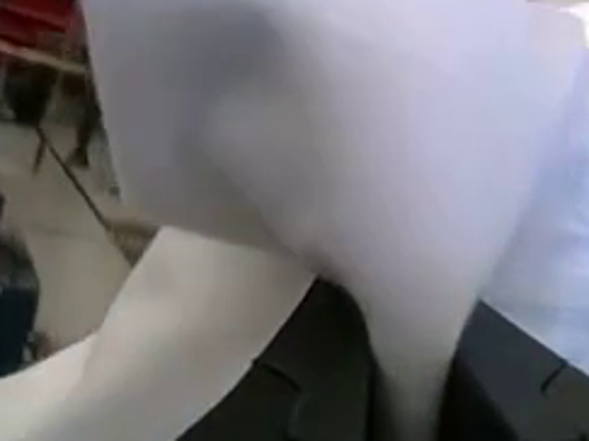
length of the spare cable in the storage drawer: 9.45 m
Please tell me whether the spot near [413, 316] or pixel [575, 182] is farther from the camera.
The farther one is pixel [575, 182].
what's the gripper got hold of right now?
it looks like it's pinching some thin white, sheet-like material.
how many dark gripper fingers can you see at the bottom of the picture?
there are two dark gripper fingers.
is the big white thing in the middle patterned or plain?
plain, no pattern
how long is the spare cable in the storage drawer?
9.45 m
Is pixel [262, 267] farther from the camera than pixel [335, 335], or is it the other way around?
Pixel [262, 267] is more distant.
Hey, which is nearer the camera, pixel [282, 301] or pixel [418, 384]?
That's pixel [418, 384].
